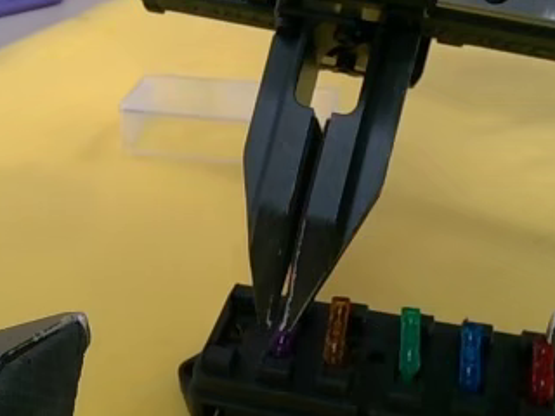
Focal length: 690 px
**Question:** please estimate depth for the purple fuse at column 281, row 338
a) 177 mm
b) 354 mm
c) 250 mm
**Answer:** a

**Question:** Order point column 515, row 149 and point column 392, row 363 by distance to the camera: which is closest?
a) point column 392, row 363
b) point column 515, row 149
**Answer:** a

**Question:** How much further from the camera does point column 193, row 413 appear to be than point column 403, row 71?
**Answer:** 24 mm

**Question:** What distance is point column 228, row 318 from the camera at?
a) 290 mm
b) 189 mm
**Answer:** b

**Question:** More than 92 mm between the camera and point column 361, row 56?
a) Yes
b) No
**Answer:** a

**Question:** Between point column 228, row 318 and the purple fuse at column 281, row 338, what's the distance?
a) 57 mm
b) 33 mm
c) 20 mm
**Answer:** c

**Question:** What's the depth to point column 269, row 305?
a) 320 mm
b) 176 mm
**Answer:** b

